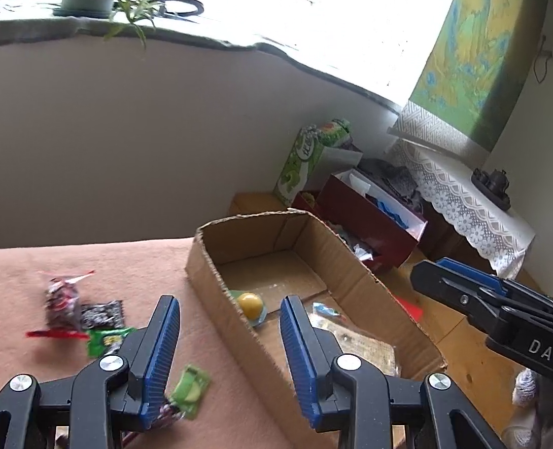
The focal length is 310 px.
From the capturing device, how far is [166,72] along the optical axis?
1.962ft

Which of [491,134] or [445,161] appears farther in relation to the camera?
[491,134]

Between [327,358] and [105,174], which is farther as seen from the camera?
[105,174]

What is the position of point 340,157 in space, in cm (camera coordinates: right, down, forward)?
(20.0, -20.4, 93.2)

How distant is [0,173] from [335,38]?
5.938 feet

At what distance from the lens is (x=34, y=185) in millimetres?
571

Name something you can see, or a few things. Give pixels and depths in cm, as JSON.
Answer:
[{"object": "green candy", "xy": [191, 385], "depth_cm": 22.4}, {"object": "red-twist sweets", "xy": [61, 302], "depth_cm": 19.7}, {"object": "cardboard box", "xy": [215, 292], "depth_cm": 25.7}]

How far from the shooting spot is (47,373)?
0.574 feet

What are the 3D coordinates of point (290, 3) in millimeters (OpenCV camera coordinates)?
(122, -1164, 1358)

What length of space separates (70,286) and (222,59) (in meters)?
0.618

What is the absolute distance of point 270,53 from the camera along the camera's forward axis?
27.60 inches

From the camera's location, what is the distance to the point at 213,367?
0.250 m

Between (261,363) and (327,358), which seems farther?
(261,363)

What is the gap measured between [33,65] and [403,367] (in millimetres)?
779

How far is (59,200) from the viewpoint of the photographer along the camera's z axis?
0.638m

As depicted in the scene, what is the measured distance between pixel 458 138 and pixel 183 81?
4.862ft

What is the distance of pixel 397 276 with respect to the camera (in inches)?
37.73

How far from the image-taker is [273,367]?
0.206m
